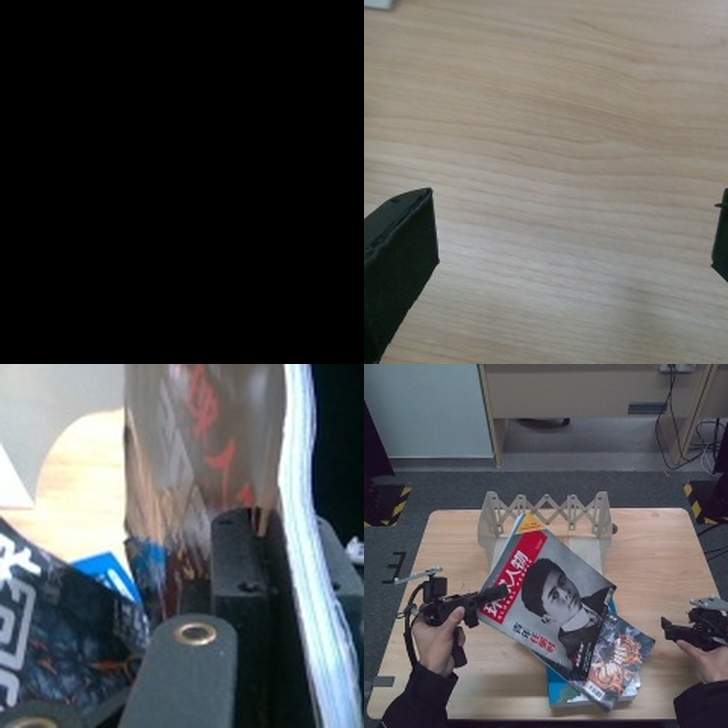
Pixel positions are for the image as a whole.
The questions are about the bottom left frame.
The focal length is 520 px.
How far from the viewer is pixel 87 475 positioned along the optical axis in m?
0.528

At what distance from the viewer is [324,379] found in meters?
1.250

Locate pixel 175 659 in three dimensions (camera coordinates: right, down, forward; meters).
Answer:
(-0.001, 0.015, 0.068)

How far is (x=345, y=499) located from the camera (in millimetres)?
1252

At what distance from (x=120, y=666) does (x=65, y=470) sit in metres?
0.244

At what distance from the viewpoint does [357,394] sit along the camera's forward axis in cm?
120.8

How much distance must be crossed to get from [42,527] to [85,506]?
71 mm

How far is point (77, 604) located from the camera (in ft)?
1.087

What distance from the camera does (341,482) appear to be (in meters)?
1.255

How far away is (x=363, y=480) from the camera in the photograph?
1227 millimetres

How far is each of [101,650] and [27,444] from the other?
0.204 metres

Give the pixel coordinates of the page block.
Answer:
(302,533)

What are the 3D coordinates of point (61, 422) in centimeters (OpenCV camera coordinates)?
(-9.6, -9.9, 41.9)

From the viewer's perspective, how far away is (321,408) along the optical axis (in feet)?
4.137
